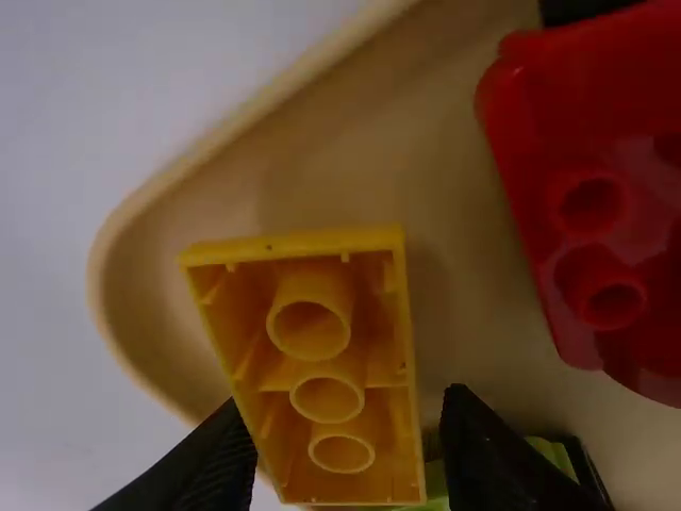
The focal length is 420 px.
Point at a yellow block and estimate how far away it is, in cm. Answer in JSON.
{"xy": [351, 373], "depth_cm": 6.8}
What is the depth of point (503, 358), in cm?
9.0
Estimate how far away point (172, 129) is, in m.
0.08
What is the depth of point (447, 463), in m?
0.09
